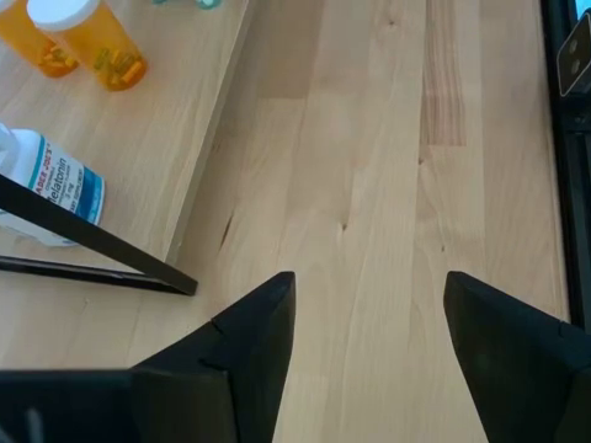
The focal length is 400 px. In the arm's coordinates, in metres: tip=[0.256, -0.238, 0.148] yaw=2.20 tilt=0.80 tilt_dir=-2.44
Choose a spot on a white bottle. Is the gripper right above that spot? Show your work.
White bottle: at (15, 151)
Where the gripper would land: (367, 364)
Error right in the picture ≈ -0.177 m
Error up in the picture ≈ 0.092 m
Picture right, in the arm's axes = (cos(yaw), sin(yaw)) = (cos(2.20), sin(2.20)) = (-0.589, 0.808)
Picture up, in the arm's axes = (-sin(yaw), cos(yaw)) = (-0.808, -0.589)
Move = error right · picture right + error up · picture up = -0.177 · (-0.589, 0.808) + 0.092 · (-0.808, -0.589) = (0.030, -0.197) m
New position = tip + move = (0.256, -0.238) + (0.030, -0.197) = (0.286, -0.435) m
Length of the move = √(0.030² + (-0.197)²) = 0.199 m
Lined up (within 0.02 m)? 0.199 ≥ 0.02, so no
